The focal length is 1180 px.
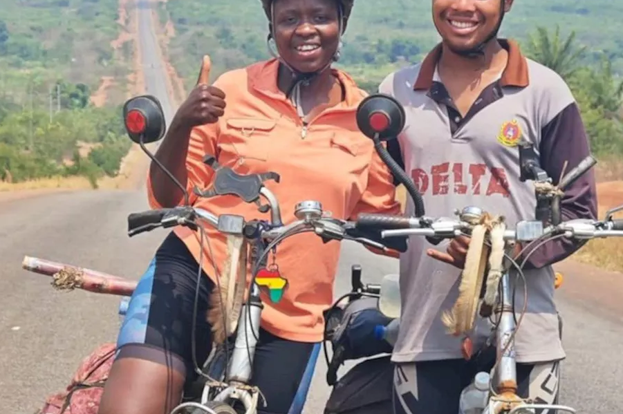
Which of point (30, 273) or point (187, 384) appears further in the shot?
point (30, 273)

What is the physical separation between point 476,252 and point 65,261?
36.4ft

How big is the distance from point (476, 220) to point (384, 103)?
15.4 inches

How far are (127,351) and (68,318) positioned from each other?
20.7 ft

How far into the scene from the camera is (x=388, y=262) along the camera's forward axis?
47.2 ft

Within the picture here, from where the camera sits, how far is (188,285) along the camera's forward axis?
3.55 m

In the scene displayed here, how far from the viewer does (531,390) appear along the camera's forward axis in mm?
3372

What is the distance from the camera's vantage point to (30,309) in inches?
392

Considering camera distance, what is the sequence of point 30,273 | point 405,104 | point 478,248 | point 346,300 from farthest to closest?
point 30,273 → point 346,300 → point 405,104 → point 478,248

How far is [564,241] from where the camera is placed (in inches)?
130

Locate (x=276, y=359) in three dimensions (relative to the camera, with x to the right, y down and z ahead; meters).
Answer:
(-0.10, 0.45, 3.52)

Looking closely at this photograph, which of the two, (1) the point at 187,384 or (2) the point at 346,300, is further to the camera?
(2) the point at 346,300

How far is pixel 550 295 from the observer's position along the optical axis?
3444mm

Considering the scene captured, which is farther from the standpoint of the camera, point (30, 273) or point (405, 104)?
point (30, 273)

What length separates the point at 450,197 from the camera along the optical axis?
3453 mm

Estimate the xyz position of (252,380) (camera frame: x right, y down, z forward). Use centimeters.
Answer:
(-18, 51, 349)

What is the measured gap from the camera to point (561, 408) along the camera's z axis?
9.38 ft

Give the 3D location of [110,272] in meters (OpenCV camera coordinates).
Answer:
(-2.11, 0.69, 12.43)

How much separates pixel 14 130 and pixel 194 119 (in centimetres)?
7273

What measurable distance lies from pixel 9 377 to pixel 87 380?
354 cm

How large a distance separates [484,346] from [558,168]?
560 millimetres

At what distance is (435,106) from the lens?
3544mm

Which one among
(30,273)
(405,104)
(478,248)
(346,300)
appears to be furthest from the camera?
(30,273)
